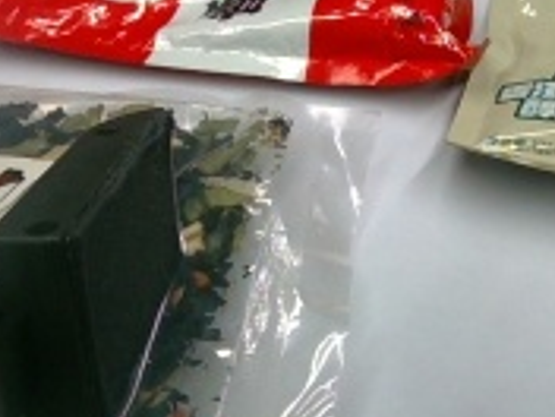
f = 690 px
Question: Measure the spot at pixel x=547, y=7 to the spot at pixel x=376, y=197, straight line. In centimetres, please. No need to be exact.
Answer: 13 centimetres

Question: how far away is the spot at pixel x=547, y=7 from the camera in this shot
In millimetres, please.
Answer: 268 millimetres

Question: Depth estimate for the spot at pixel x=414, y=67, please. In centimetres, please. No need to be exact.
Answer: 23 centimetres

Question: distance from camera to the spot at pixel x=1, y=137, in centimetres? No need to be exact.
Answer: 21 centimetres

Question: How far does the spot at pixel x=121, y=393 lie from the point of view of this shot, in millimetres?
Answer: 86 millimetres

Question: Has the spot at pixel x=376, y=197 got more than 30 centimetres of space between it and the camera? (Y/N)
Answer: N

